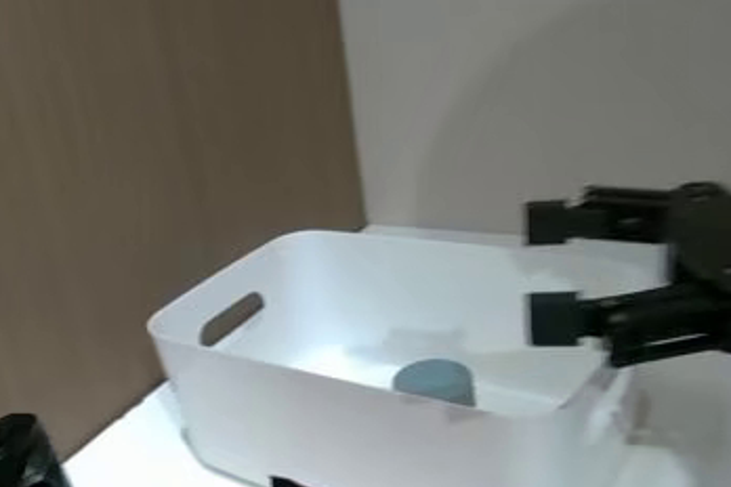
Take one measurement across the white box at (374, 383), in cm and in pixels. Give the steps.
Actual size: about 30.7 cm
Endpoints: (160, 356), (633, 417)
Size in the image = sqrt((633 - 160)^2 + (417 - 356)^2) = 477 px
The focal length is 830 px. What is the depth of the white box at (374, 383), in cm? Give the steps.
Depth = focal length * actual size / size in the image = 830 * 30.7 / 477 = 53.4 cm
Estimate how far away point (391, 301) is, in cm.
66.5
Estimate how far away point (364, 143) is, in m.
0.945
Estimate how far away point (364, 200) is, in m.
0.978
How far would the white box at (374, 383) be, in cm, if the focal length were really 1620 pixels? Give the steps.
Depth = focal length * actual size / size in the image = 1620 * 30.7 / 477 = 104.3 cm
